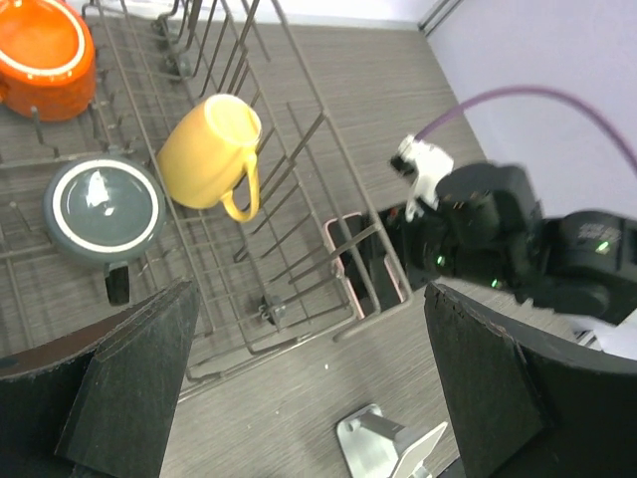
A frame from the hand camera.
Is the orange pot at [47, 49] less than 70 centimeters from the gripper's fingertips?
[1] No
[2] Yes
[2]

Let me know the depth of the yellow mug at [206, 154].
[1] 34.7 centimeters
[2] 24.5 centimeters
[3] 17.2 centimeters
[1]

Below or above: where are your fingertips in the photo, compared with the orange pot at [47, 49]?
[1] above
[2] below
[2]

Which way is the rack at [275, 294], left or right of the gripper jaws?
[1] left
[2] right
[1]

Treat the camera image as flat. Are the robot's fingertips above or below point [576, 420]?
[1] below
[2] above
[2]

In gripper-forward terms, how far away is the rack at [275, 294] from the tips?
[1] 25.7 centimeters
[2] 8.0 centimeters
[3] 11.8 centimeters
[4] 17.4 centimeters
[4]

